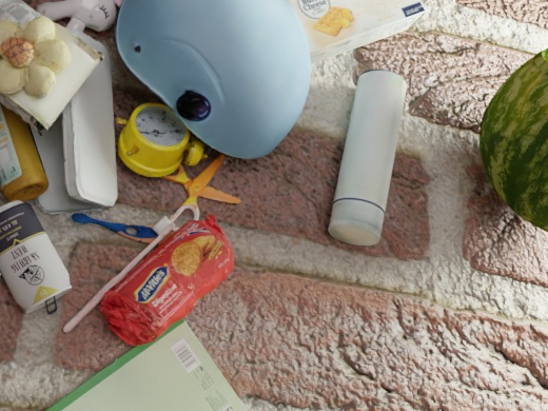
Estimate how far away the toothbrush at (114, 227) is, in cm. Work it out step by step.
Opposite edges: (71, 220), (157, 236)
Real size across the line of sight ~ 10.4 cm
Apparent size = sqrt((157 - 71)**2 + (236 - 220)**2) = 87 px
Focal length ~ 970 px
Distance from the camera = focal length * real size / apparent size = 970 * 10.4 / 87 = 116.0 cm
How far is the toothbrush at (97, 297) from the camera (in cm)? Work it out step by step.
Opposite edges: (171, 220), (62, 330)
Real size across the line of sight ~ 17.9 cm
Apparent size = sqrt((171 - 62)**2 + (330 - 220)**2) = 155 px
Distance from the camera = focal length * real size / apparent size = 970 * 17.9 / 155 = 112.0 cm
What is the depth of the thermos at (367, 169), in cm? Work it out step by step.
Opposite edges: (385, 70), (352, 245)
Real size across the line of sight ~ 23.0 cm
Apparent size = sqrt((385 - 352)**2 + (245 - 70)**2) = 178 px
Distance from the camera = focal length * real size / apparent size = 970 * 23.0 / 178 = 125.3 cm
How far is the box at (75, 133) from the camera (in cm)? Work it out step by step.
Opposite edges: (75, 32), (83, 210)
Real size across the line of sight ~ 21.3 cm
Apparent size = sqrt((83 - 75)**2 + (210 - 32)**2) = 178 px
Distance from the camera = focal length * real size / apparent size = 970 * 21.3 / 178 = 116.1 cm
